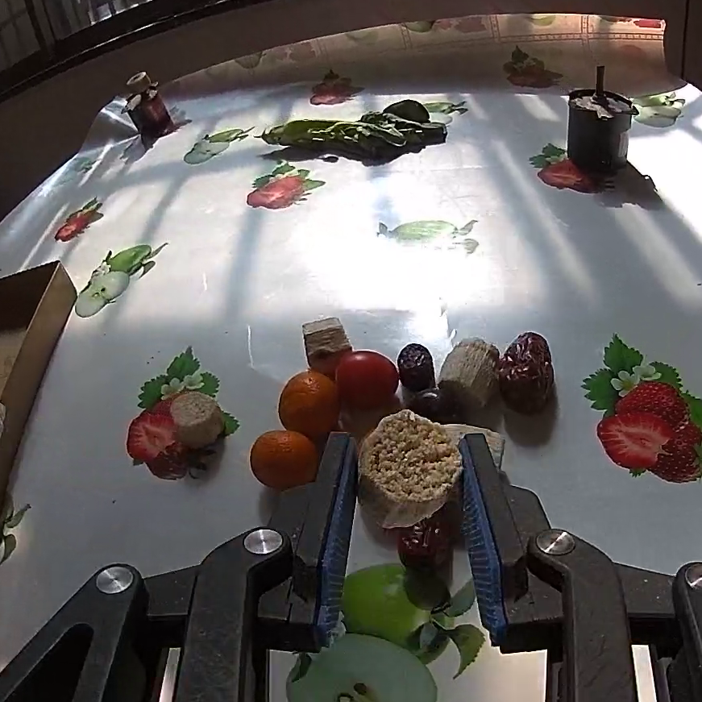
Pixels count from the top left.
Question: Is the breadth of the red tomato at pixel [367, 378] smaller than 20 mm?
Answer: No.

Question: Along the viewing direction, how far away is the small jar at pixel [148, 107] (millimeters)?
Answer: 622 mm.

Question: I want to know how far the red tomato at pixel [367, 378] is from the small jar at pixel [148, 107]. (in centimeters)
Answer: That's roughly 62.5 cm.

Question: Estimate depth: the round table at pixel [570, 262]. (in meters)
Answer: 0.317 m.

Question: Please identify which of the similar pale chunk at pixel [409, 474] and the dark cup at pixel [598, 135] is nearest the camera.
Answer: The similar pale chunk is the nearer one.

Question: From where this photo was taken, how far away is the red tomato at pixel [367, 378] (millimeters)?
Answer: About 244 mm.

